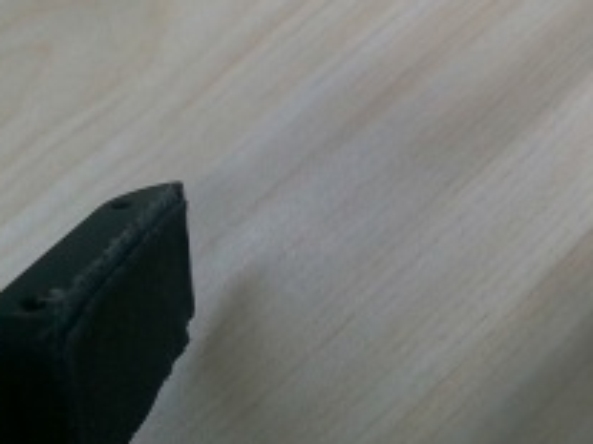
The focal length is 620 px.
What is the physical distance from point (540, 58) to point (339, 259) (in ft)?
0.196

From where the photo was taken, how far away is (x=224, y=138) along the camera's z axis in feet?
0.419

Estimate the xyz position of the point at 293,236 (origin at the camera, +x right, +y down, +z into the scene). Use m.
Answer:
(0.000, 0.003, 0.119)

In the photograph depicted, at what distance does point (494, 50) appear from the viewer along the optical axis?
0.126 meters

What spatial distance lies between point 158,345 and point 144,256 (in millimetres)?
12

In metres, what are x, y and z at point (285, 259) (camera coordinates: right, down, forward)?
(-0.002, 0.007, 0.117)

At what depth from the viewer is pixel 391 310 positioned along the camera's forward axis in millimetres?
111

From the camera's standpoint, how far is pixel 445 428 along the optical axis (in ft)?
0.339

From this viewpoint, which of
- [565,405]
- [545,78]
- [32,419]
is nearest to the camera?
[32,419]

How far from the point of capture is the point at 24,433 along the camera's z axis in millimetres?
70

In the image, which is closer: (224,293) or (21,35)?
(224,293)

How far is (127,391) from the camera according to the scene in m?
0.078

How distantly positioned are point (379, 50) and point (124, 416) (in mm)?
87

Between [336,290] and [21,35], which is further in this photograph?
[21,35]

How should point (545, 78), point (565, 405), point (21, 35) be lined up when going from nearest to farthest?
1. point (565, 405)
2. point (545, 78)
3. point (21, 35)

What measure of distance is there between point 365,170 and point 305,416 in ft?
0.152

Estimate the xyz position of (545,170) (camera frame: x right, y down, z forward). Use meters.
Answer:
(0.048, -0.010, 0.115)

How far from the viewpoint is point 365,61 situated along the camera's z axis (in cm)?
12.9

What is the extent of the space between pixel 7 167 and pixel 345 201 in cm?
6.9

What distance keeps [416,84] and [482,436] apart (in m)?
0.068

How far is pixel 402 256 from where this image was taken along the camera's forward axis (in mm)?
114

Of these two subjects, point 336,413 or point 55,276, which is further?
point 336,413

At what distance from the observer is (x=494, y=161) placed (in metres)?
0.117
